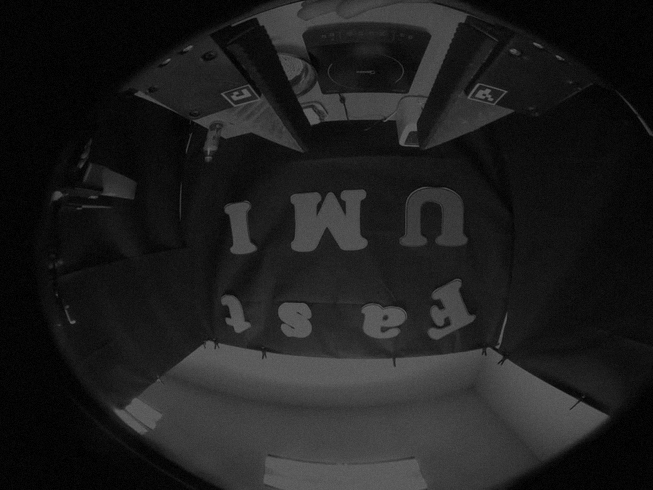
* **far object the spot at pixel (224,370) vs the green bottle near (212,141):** The spot at pixel (224,370).
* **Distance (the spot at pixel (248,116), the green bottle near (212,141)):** 747 mm.
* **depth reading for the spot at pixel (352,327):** 976 mm.
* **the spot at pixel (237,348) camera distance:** 1203 mm.
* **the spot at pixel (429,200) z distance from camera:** 817 mm.
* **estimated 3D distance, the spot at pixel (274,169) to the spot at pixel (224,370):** 1775 mm.
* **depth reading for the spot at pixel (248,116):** 94 mm.
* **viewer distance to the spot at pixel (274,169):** 927 mm.
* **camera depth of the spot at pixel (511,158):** 614 mm.
